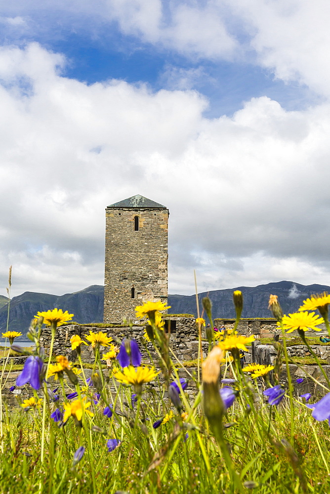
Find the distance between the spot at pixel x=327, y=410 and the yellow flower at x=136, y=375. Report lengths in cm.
The direct distance between the spot at pixel x=327, y=410 and the yellow flower at x=136, y=375 works out to 14.8 cm.
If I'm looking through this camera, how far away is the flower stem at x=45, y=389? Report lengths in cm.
The z-distance from the camera to the flower stem at x=45, y=389 is 35.3 cm.
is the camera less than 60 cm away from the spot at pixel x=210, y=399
Yes
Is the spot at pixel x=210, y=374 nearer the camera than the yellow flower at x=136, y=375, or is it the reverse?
Checking the spot at pixel x=210, y=374 against the yellow flower at x=136, y=375, the one with less depth is the spot at pixel x=210, y=374.
